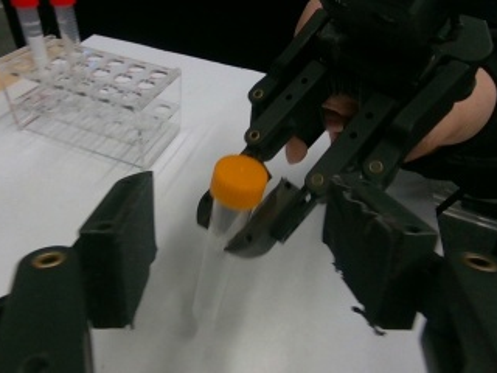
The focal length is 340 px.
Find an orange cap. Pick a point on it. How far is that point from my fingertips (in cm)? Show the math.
Where the fingertips would meet: at (238, 209), depth ≈ 11.4 cm
Orange cap: at (239, 176), depth ≈ 12.7 cm
Ahead = object depth − fingertip depth = 12.7 − 11.4 = 1.3 cm
Right of the fingertips ≈ 0.2 cm
Down from the fingertips ≈ -1.1 cm
Distance = √(ahead² + right² + down²) = √(1.3² + 0.2² + (-1.1)²) = 1.7 cm
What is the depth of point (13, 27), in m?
1.28
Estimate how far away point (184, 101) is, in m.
0.42
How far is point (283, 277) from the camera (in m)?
0.25
